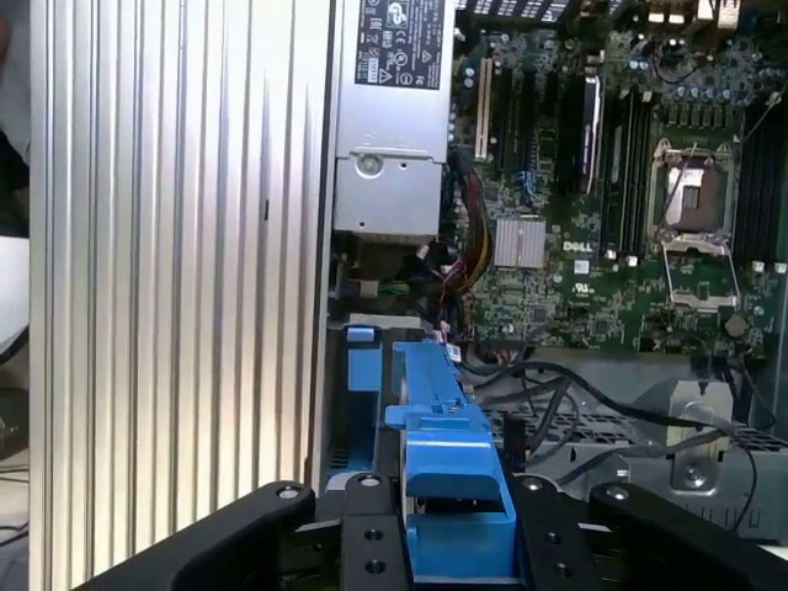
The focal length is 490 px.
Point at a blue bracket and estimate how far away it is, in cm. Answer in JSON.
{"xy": [452, 464], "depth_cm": 9.9}
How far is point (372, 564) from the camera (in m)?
0.079
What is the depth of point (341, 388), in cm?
34.5
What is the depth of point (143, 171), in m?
0.466
